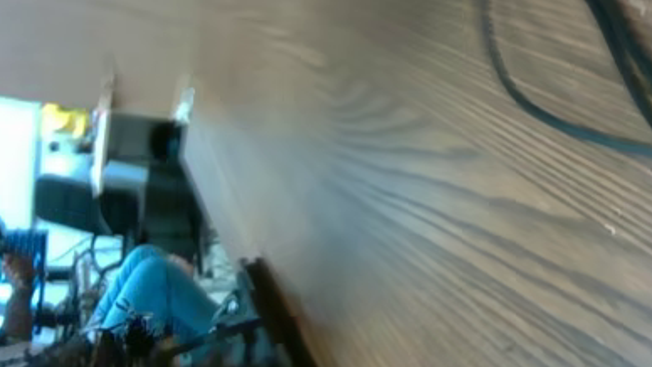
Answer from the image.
estimated depth of pixel (x=441, y=364) (centimeters): 27.3
estimated depth of pixel (x=301, y=256) (centimeters): 44.2
estimated depth of pixel (x=278, y=226) (centimeters): 49.2
estimated depth of pixel (x=224, y=88) (centimeters): 68.7
estimated depth of pixel (x=619, y=73) (centimeters): 18.5
